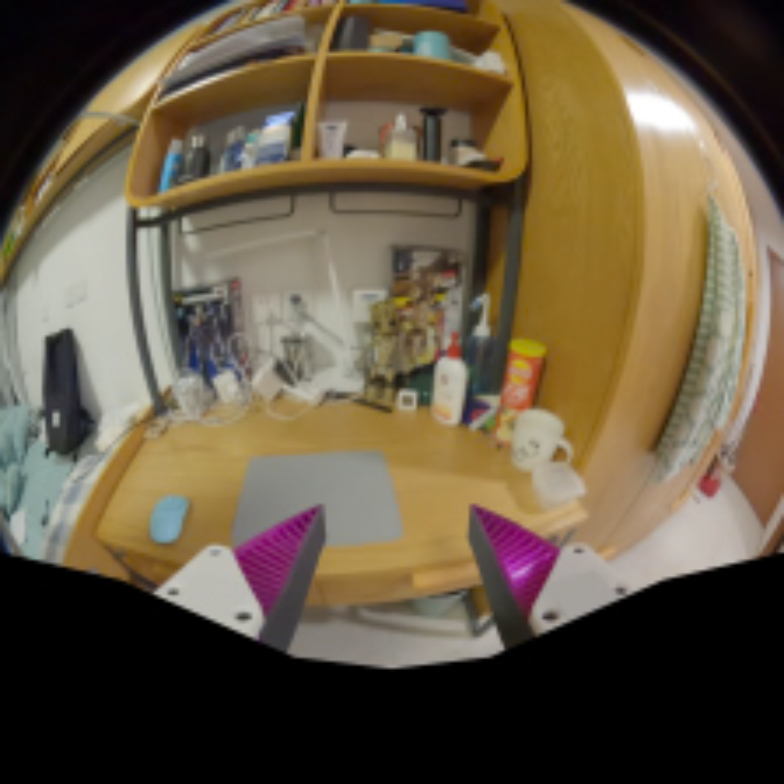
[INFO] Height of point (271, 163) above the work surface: 0.55 m
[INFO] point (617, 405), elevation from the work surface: 0.19 m
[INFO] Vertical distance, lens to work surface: 0.39 m
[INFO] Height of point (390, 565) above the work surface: 0.00 m
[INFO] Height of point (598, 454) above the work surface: 0.09 m
